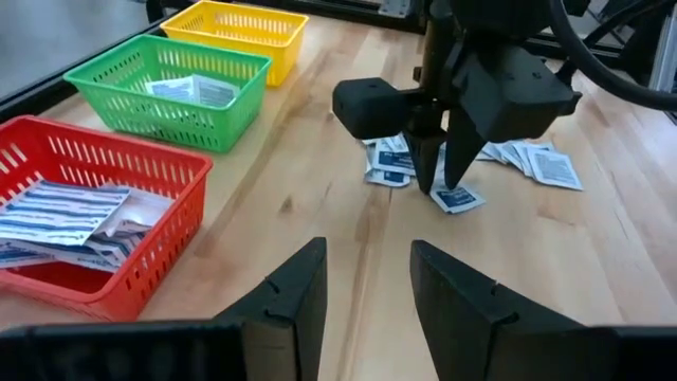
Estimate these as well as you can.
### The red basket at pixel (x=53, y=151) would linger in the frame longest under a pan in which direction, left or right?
left

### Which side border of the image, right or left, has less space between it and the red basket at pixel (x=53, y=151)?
left

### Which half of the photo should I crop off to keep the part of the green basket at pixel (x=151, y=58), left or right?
right

